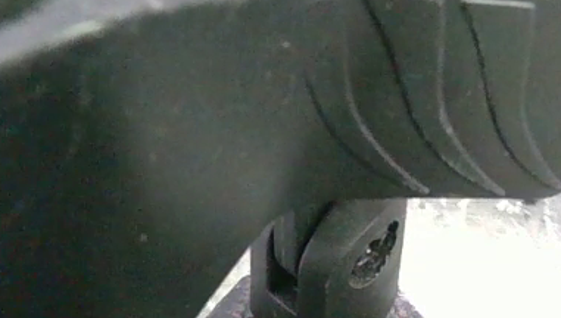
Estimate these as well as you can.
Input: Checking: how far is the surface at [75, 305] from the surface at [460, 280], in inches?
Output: 10.6 inches.
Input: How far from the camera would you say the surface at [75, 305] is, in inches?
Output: 2.6 inches.
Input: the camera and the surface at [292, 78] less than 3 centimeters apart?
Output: Nope.
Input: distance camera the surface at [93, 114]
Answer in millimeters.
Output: 55 millimeters.
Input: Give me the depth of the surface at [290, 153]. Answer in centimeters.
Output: 7.4 centimeters.
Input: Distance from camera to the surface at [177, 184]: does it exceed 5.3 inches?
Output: Nope.
